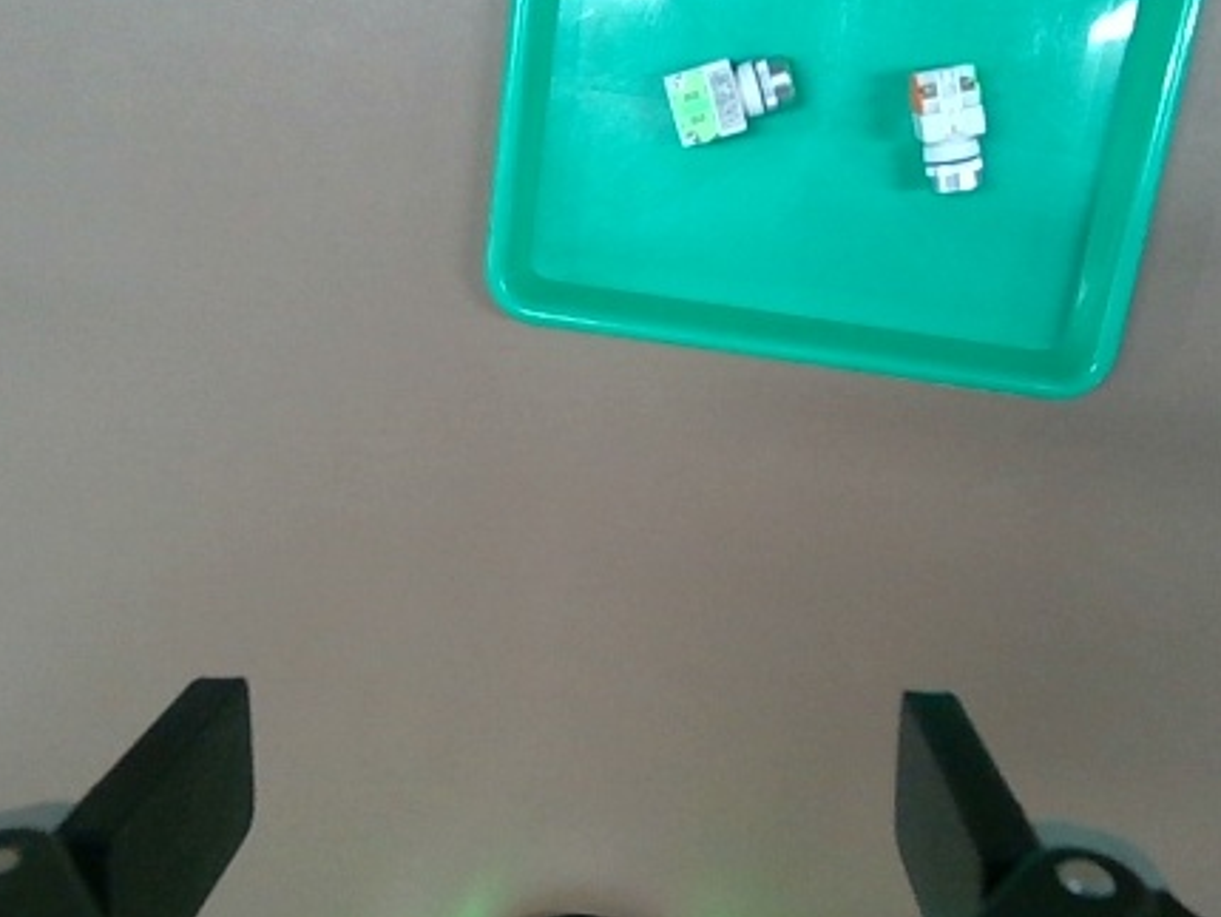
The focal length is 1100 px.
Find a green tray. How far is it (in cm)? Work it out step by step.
Position in the image: (796, 239)
Edges: (506, 71), (1165, 155)
Apparent size = sqrt((1165 - 506)**2 + (155 - 71)**2) = 664 px
Actual size ~ 33.8 cm
Distance from the camera = focal length * actual size / apparent size = 1100 * 33.8 / 664 = 56.0 cm
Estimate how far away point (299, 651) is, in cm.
68.1
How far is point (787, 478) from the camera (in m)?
0.63
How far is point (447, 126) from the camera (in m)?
0.59
